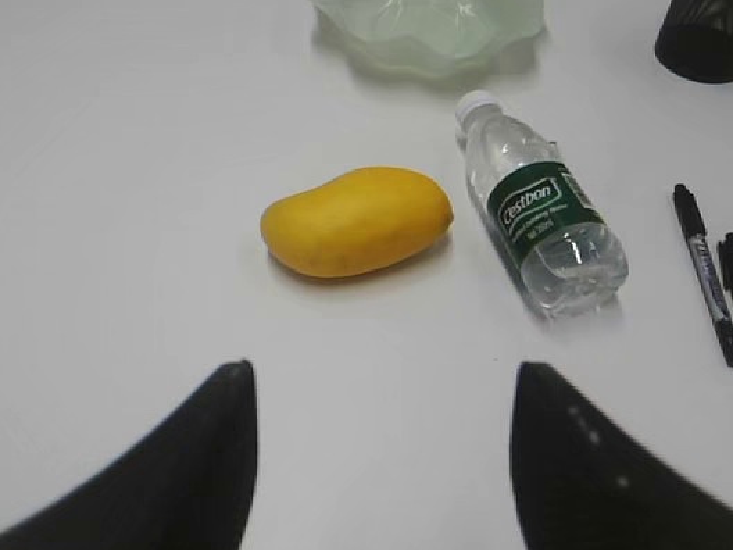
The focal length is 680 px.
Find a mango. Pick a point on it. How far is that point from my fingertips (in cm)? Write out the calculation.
Where the fingertips would meet: at (382, 431), depth ~ 12.0 cm
Mango: at (357, 220), depth ~ 40.2 cm
Ahead = object depth - fingertip depth = 40.2 - 12.0 = 28.2 cm
Right of the fingertips ~ -0.8 cm
Down from the fingertips ~ -4.1 cm
Straight-line distance = sqrt(ahead**2 + right**2 + down**2) = sqrt(28.2**2 + (-0.8)**2 + (-4.1)**2) = 28.5 cm
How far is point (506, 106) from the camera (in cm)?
55.2
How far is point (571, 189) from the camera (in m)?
0.41
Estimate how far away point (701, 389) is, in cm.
38.7
